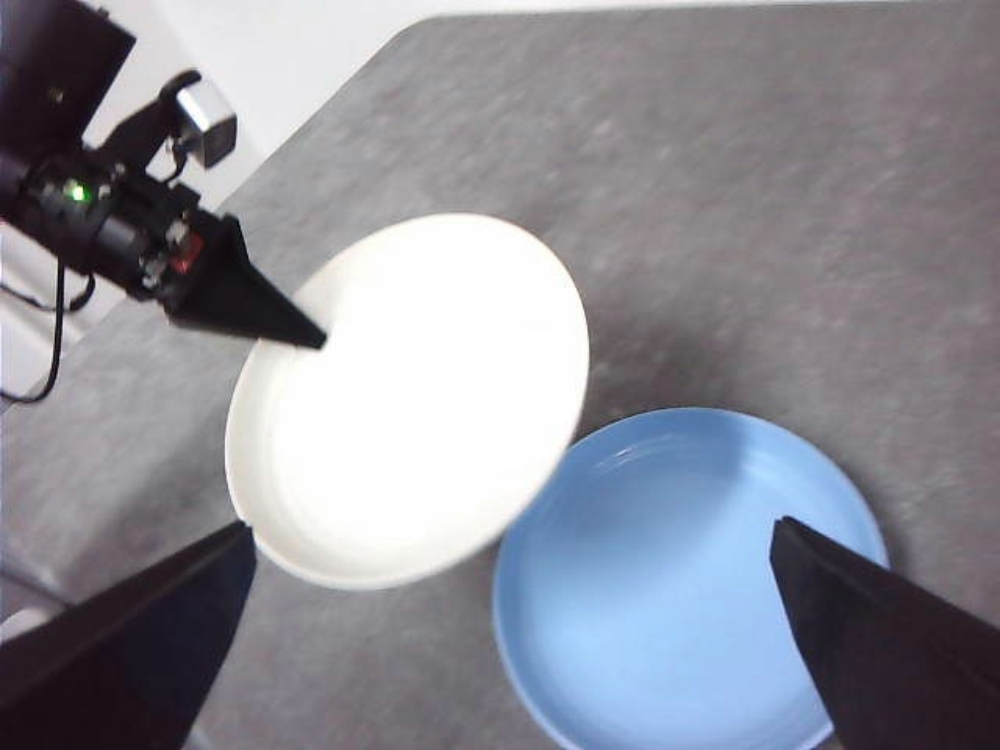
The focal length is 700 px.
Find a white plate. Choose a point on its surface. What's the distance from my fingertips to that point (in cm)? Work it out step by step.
Where the fingertips would meet: at (518, 542), depth ~ 12.3 cm
White plate: at (410, 400), depth ~ 36.6 cm
Ahead = object depth - fingertip depth = 36.6 - 12.3 = 24.3 cm
Right of the fingertips ~ -5.4 cm
Down from the fingertips ~ -1.5 cm
Straight-line distance = sqrt(ahead**2 + right**2 + down**2) = sqrt(24.3**2 + (-5.4)**2 + (-1.5)**2) = 24.9 cm
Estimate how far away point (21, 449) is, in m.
0.666
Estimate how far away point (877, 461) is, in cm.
38.4
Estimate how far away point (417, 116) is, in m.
0.791
